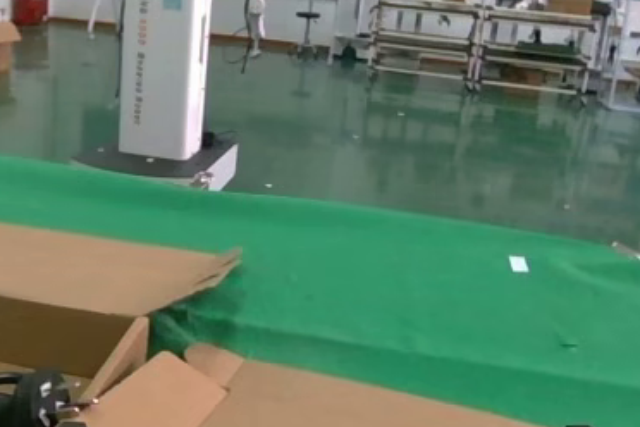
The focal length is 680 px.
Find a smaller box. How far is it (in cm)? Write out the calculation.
Position in the image: (566, 0)
Endpoints: (547, 0), (590, 0)
Span in pixels = 590 - 547 = 43 px
Actual span ≈ 34.6 cm
Distance from the camera = focal length * actual span / span in pixels = 680 * 34.6 / 43 = 547.2 cm
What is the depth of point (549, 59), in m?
5.76
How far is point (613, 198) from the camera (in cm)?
347.9
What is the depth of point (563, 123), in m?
4.96
